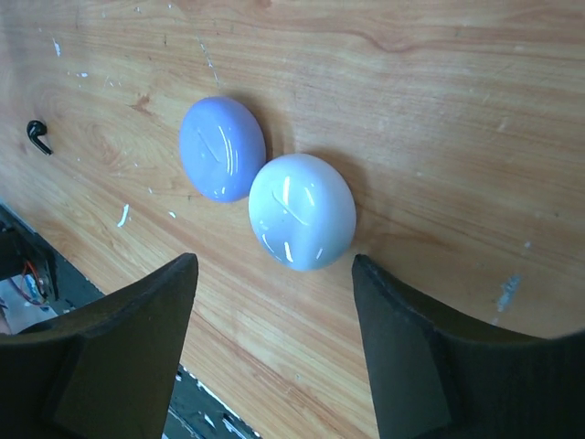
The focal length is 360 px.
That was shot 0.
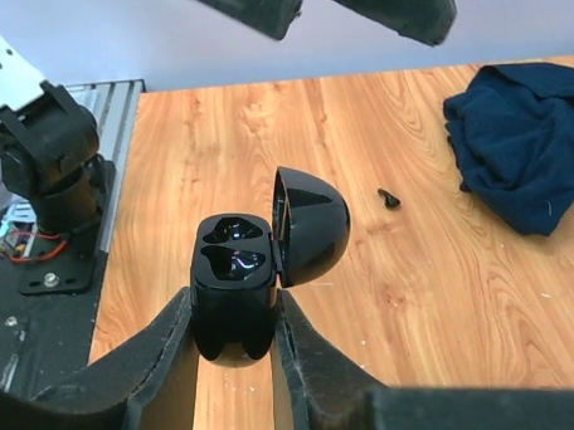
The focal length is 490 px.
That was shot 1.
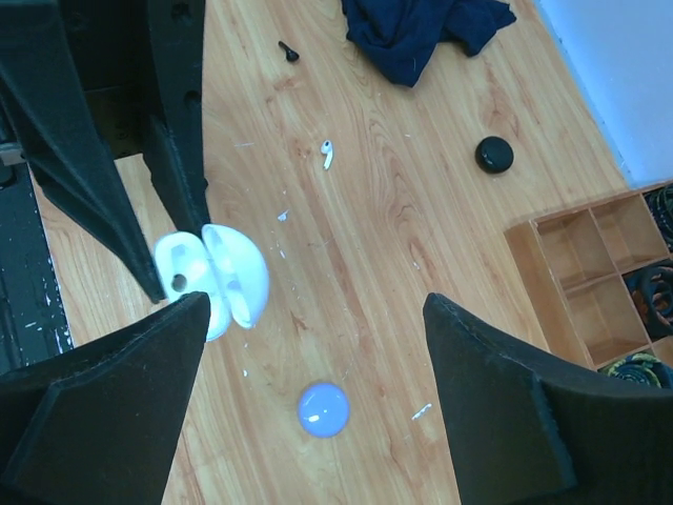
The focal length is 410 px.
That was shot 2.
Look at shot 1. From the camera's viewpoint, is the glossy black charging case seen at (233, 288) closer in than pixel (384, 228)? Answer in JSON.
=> {"answer": true}
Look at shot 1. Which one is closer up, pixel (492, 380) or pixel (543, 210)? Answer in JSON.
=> {"answer": "pixel (492, 380)"}
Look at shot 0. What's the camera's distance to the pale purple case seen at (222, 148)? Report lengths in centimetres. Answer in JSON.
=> {"answer_cm": 15.2}
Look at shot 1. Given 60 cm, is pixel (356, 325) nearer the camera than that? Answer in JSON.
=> {"answer": true}
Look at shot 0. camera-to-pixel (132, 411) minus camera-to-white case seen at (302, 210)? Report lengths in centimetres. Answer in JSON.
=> {"answer_cm": -4.8}
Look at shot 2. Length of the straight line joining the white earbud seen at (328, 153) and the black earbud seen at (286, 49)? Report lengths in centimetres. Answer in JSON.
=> {"answer_cm": 14.1}
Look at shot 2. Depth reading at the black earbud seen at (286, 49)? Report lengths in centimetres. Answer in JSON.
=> {"answer_cm": 49.4}
